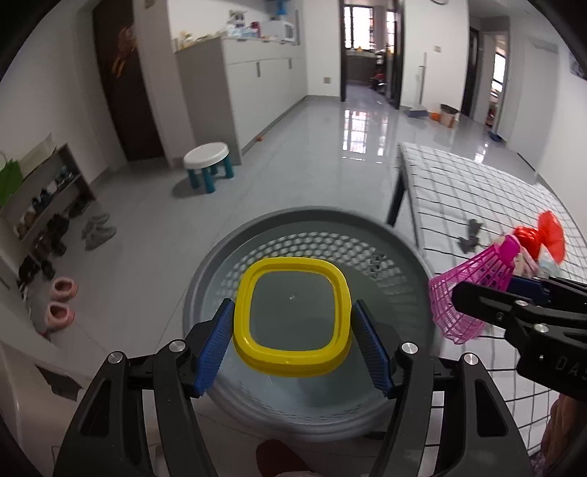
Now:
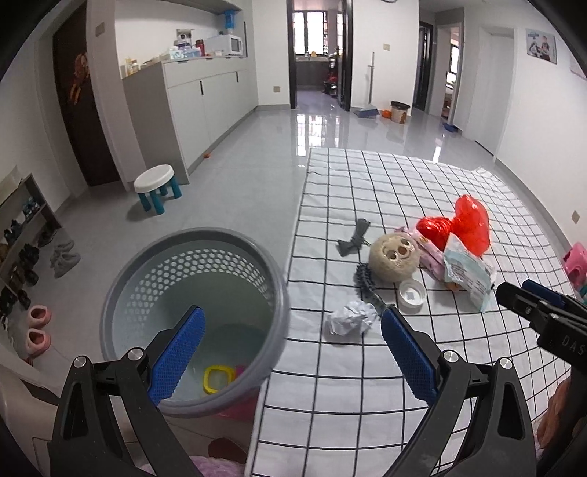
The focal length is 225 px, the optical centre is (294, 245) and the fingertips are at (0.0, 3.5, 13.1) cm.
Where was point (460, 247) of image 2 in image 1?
[549, 257]
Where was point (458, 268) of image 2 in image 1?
[548, 275]
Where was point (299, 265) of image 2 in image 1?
[433, 257]
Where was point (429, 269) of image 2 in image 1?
[524, 274]
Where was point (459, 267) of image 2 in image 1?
[549, 275]
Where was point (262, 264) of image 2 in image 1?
[407, 253]
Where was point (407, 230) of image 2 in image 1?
[511, 236]
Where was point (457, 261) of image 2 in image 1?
[547, 269]
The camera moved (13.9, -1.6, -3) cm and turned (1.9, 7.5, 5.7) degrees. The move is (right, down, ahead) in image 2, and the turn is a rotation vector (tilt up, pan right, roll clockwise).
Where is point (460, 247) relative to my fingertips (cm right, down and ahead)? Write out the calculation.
In image 1: (549, 257)
Lens distortion: too large to triangulate
Estimated depth ~ 24.7 cm
Right of the camera ~ 22.9 cm
Down from the camera ~ 0.2 cm
From the fingertips = (right, down, depth) - fingertips = (22.9, 0.2, 24.7) - (0.0, 3.5, 13.1) = (22.9, -3.3, 11.6) cm
Is that point where the fingertips would close? no
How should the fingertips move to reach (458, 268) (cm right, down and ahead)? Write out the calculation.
In image 1: (548, 275)
Lens distortion: too large to triangulate
Estimated depth ~ 23.9 cm
Right of the camera ~ 21.8 cm
Down from the camera ~ 3.0 cm
From the fingertips = (right, down, depth) - fingertips = (21.8, 3.0, 23.9) - (0.0, 3.5, 13.1) = (21.8, -0.5, 10.8) cm
Is that point where the fingertips would close? no
